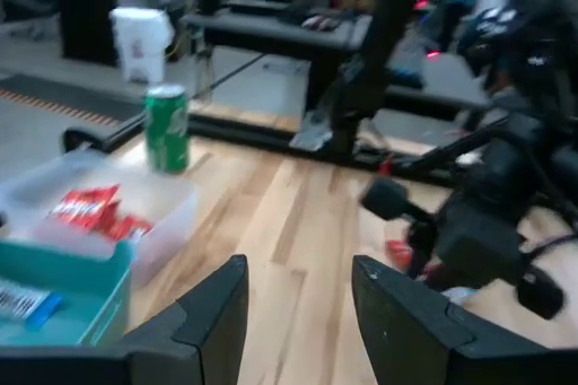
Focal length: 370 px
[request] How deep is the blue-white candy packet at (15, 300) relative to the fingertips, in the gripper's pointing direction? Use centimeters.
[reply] 18.0
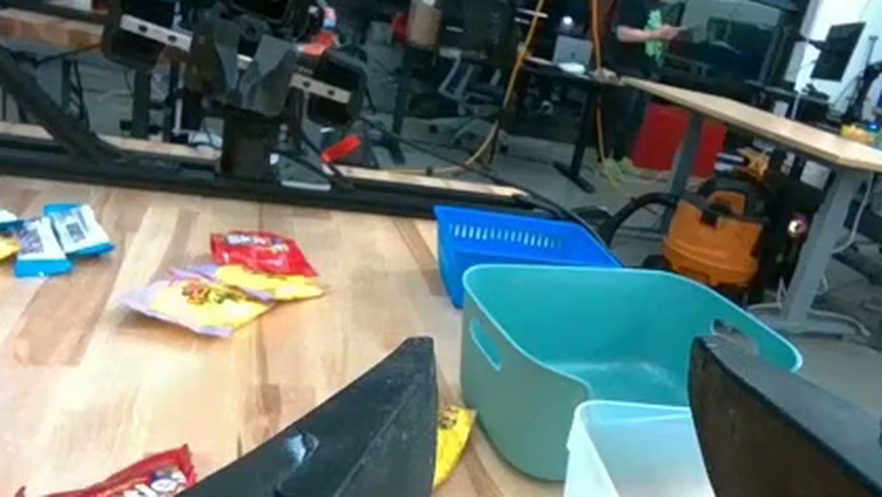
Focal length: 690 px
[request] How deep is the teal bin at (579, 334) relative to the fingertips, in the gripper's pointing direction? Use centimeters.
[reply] 36.0
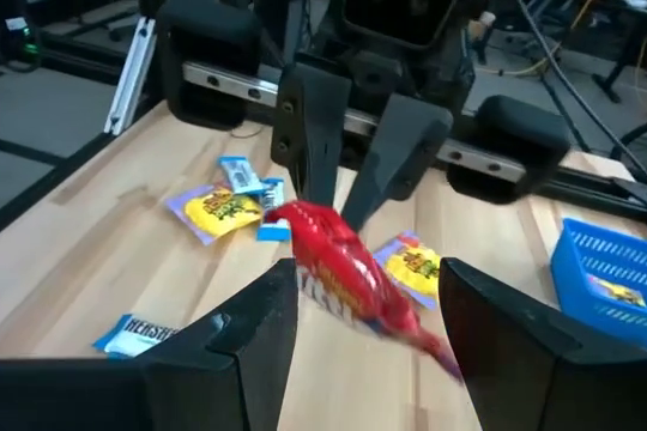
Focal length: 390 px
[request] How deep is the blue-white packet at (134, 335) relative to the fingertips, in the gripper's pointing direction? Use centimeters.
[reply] 13.6
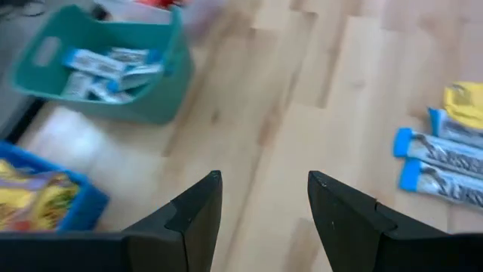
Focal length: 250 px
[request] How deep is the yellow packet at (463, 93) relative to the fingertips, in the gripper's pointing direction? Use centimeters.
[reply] 16.7
